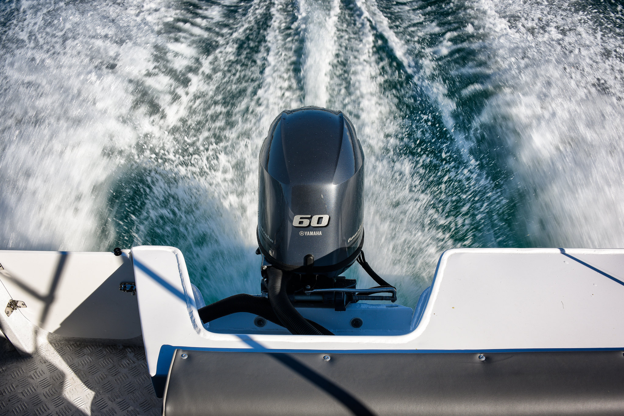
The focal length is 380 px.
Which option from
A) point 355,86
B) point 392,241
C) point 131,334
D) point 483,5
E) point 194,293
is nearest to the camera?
point 194,293

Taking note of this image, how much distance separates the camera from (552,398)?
916mm

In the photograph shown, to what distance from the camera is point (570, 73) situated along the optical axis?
2.87 m

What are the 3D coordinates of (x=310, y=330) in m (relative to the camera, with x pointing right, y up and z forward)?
(-0.01, -0.37, 1.14)

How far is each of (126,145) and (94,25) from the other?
1345 millimetres

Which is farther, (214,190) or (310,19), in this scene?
(310,19)

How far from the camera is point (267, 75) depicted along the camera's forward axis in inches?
114

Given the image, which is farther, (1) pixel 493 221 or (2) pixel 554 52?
(2) pixel 554 52

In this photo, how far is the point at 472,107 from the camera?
281 cm

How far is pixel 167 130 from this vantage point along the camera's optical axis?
2652 mm

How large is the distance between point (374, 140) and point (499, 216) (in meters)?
0.92

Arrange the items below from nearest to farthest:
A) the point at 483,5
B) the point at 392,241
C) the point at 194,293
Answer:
1. the point at 194,293
2. the point at 392,241
3. the point at 483,5

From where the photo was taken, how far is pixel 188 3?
11.2 feet

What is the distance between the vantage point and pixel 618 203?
238 cm

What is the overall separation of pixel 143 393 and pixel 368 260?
4.15ft

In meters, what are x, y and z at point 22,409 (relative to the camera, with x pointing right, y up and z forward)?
(-1.12, -0.78, 1.49)

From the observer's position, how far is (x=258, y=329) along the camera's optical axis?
1.39 m

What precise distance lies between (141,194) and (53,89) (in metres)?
1.18

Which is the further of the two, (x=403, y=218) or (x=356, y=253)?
(x=403, y=218)

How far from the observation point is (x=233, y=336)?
108 centimetres

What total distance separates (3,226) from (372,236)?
2115mm

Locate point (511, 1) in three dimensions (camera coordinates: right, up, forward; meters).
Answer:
(1.75, 1.81, 3.36)

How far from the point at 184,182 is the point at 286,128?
126 centimetres
